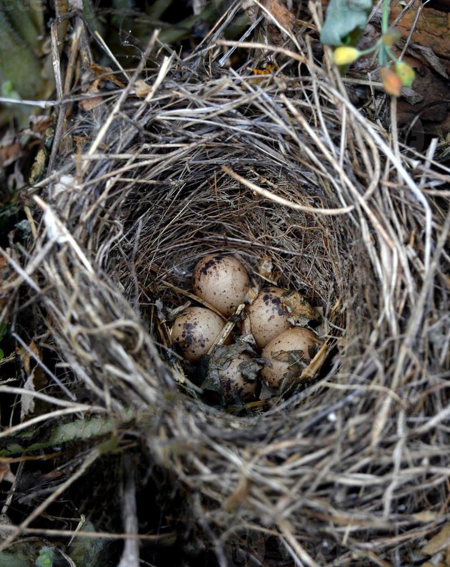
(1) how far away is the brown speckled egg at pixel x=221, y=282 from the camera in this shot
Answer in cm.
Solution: about 40.4 cm
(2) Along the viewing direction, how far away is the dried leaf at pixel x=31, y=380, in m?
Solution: about 0.342 m
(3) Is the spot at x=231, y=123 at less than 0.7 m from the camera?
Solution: yes
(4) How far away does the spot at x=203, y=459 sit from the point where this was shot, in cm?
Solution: about 29.6 cm
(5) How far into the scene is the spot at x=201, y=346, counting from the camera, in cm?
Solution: about 39.4 cm
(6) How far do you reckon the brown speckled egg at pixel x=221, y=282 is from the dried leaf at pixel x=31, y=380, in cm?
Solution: about 10.8 cm
